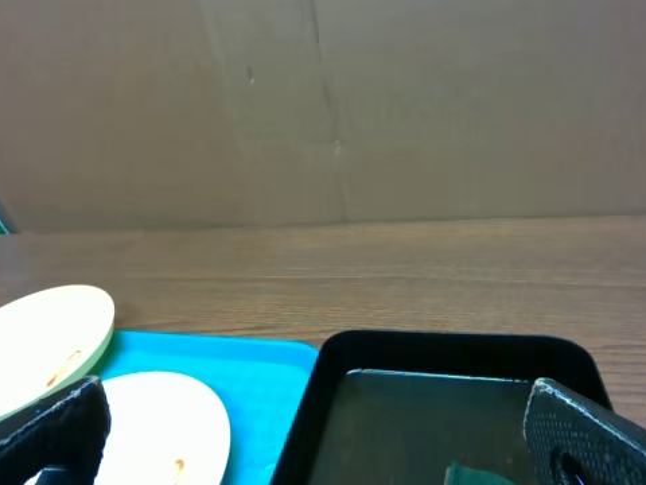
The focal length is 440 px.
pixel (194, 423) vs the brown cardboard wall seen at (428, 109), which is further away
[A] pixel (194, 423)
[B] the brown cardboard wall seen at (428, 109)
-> [B] the brown cardboard wall seen at (428, 109)
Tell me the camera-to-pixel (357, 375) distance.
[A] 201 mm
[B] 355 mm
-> [B] 355 mm
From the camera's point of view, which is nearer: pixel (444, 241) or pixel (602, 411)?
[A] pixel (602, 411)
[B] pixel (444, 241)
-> [A] pixel (602, 411)
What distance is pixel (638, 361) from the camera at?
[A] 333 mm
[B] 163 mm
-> [A] 333 mm
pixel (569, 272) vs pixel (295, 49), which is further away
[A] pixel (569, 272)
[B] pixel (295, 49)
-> [B] pixel (295, 49)
